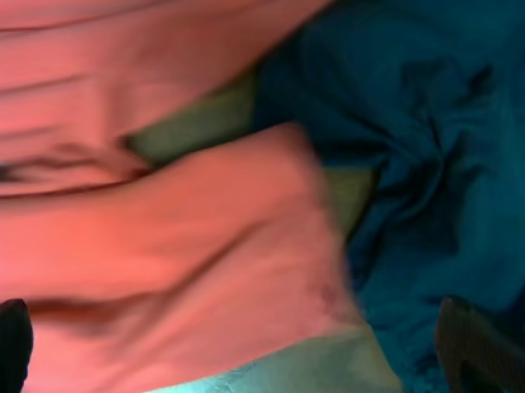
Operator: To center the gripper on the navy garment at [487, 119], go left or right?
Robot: Right
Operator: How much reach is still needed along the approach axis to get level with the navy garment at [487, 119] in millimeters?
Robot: 191 mm
